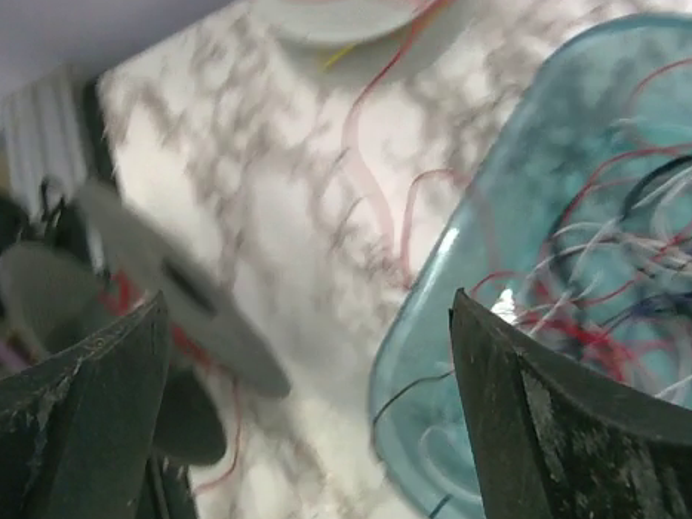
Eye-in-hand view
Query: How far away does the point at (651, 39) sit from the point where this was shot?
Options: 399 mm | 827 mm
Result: 399 mm
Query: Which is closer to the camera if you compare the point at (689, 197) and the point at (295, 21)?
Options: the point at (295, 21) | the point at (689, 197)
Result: the point at (689, 197)
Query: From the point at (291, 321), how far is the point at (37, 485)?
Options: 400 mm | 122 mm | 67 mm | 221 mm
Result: 400 mm
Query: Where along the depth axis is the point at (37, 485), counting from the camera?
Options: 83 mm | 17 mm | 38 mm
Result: 83 mm
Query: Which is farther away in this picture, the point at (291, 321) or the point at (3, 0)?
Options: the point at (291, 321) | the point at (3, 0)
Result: the point at (3, 0)
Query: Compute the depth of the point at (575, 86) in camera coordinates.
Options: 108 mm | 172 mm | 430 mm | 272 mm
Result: 430 mm
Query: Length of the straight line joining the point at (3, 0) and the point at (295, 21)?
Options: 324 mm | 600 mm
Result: 324 mm
